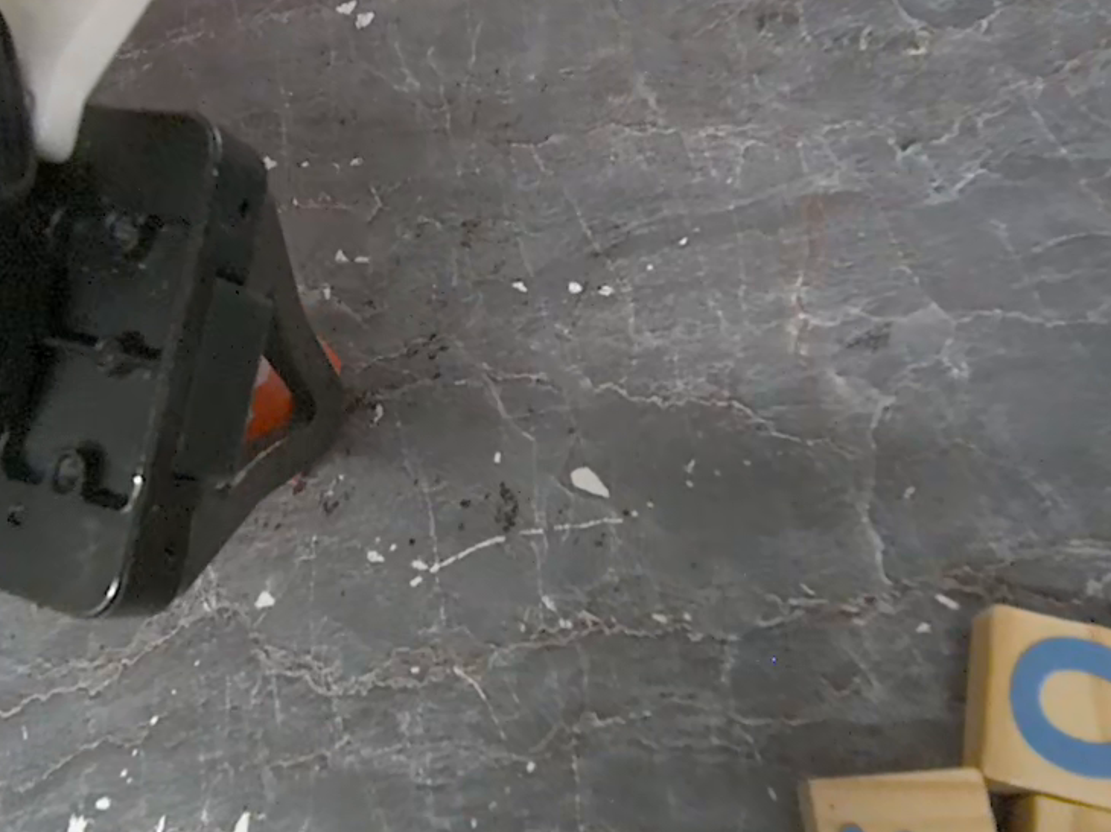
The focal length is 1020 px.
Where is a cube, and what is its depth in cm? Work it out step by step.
Pixel: (1070, 709)
Edge pixels: (1056, 796), (1094, 627)
Apparent size = √((1094 − 1056)² + (796 − 627)²) = 173 px
True size ≈ 2.9 cm
Depth = focal length × true size / apparent size = 1020 × 2.9 / 173 = 17.1 cm
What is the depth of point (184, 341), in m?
0.14
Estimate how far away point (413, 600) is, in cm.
22.6
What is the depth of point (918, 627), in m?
0.21
